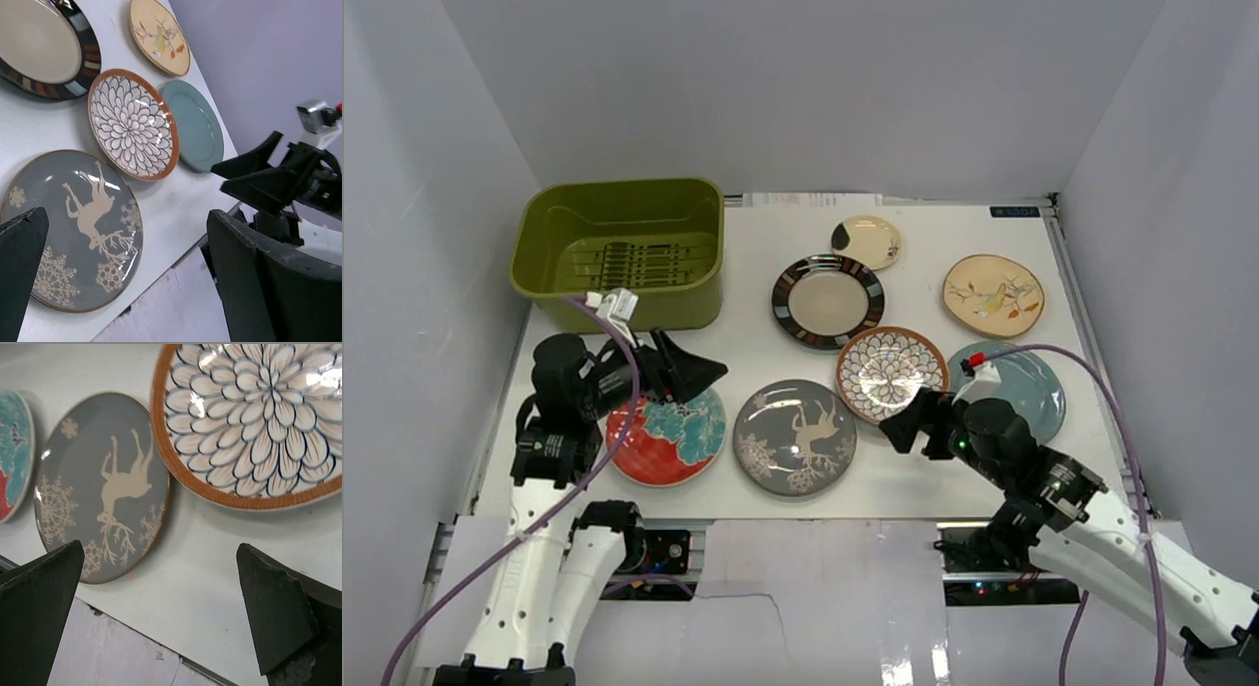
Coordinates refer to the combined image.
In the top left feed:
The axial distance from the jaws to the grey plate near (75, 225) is 12.6 centimetres.
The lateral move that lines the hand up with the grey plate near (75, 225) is 7.8 centimetres to the left.
